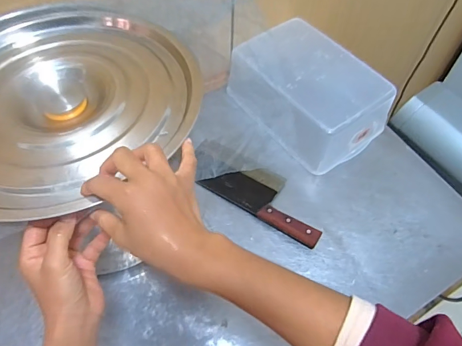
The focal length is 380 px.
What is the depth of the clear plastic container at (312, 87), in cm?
78.8
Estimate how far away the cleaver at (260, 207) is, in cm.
71.0
